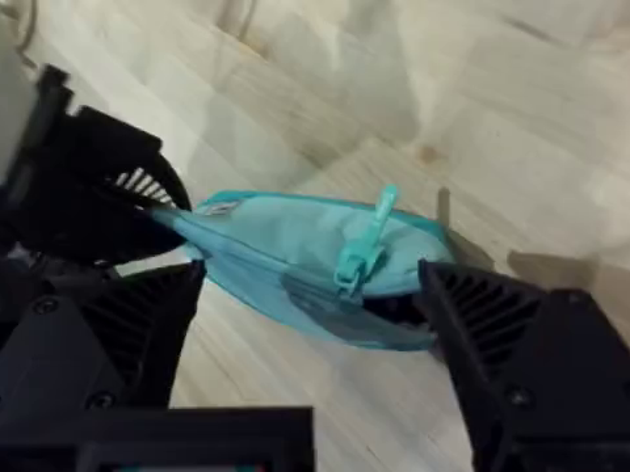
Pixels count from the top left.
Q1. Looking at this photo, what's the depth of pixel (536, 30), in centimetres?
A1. It's about 26 centimetres away.

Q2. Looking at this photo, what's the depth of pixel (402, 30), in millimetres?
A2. It's about 305 millimetres away.

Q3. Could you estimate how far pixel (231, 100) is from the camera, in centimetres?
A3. 41 centimetres or so.

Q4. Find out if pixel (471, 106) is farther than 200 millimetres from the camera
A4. Yes

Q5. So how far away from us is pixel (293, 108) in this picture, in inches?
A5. It's roughly 14 inches from the lens.

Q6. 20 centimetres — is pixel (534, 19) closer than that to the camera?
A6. No

